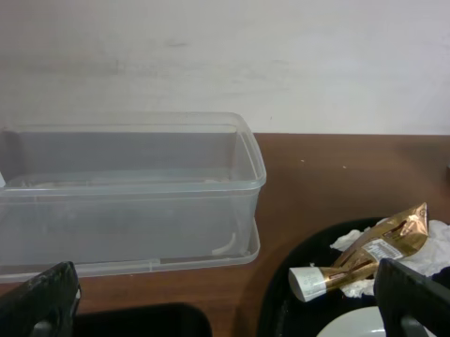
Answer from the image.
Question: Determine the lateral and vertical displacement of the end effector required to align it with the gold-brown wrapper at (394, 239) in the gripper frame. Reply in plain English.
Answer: The gripper should go 16.5 cm right and 12.3 cm down.

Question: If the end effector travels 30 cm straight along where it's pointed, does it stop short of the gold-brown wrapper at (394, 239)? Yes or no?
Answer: No.

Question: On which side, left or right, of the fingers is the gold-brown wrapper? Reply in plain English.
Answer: For the gold-brown wrapper, it's right.

